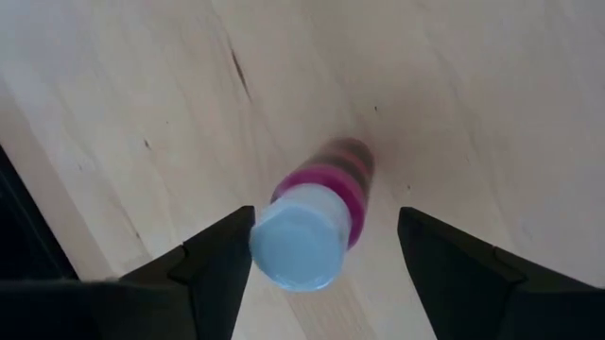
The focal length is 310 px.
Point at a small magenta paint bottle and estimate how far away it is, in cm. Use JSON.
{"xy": [305, 232], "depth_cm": 8.1}
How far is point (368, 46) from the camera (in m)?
0.158
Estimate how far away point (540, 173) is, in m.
0.149
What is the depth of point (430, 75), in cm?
15.3
